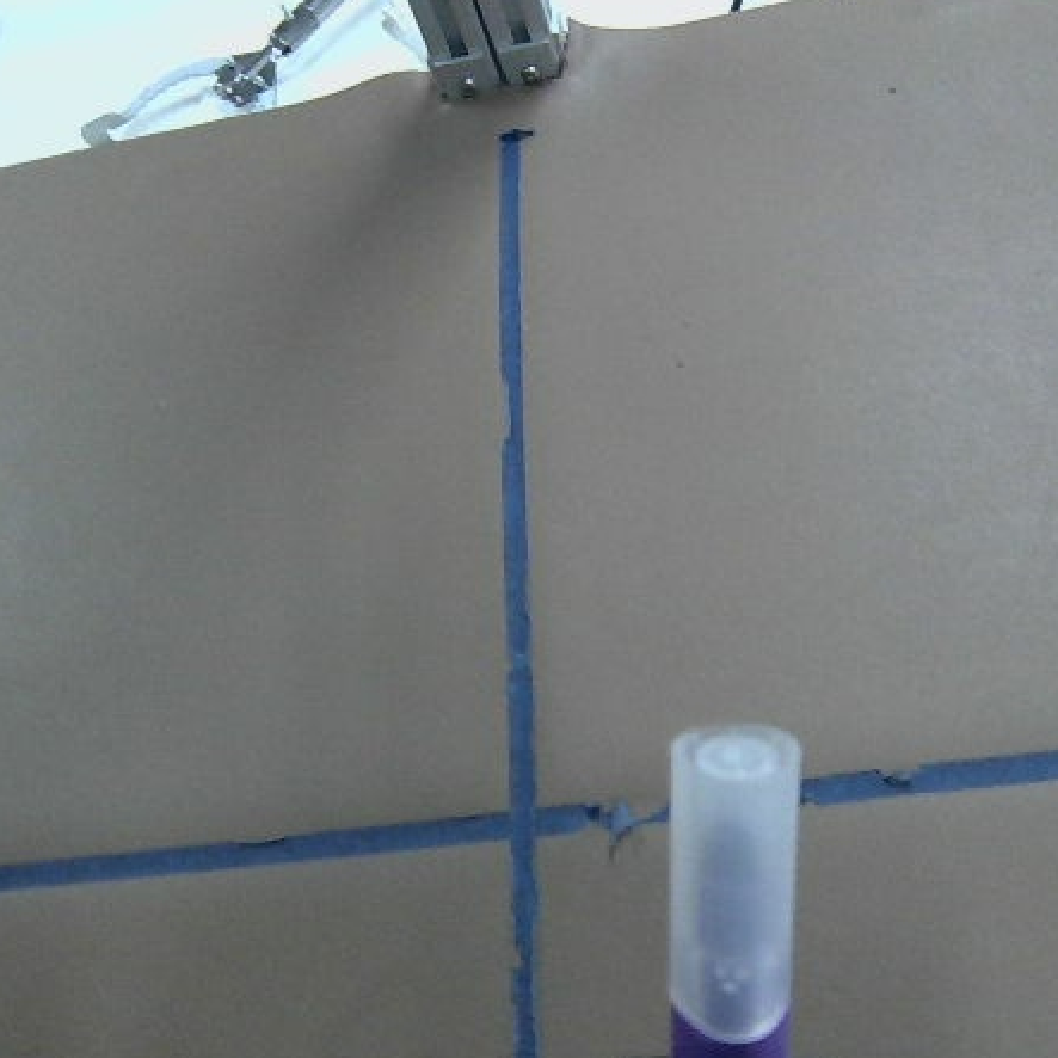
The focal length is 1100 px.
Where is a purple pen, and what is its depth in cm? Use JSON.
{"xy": [732, 772], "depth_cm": 13.0}
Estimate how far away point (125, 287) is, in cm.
56.1
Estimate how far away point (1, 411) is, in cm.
53.8
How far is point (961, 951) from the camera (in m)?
0.344
